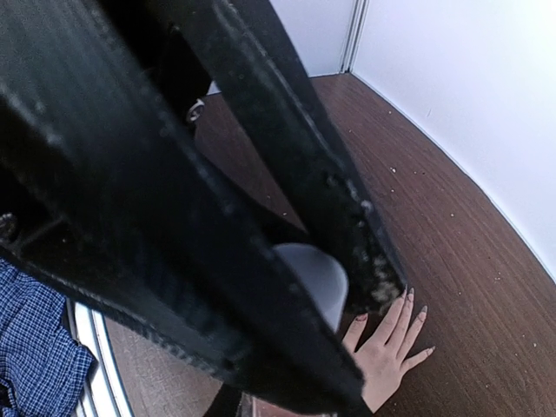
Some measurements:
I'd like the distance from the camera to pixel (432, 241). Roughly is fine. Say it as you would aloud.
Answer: forty-three centimetres
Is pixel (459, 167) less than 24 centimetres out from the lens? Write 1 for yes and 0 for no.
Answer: 0
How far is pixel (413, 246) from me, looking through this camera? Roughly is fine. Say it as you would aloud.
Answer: forty-two centimetres
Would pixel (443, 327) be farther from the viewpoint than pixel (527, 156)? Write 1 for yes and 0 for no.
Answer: 0
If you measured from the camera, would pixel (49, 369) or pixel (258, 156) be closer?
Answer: pixel (49, 369)
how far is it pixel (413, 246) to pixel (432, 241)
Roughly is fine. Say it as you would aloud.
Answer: four centimetres
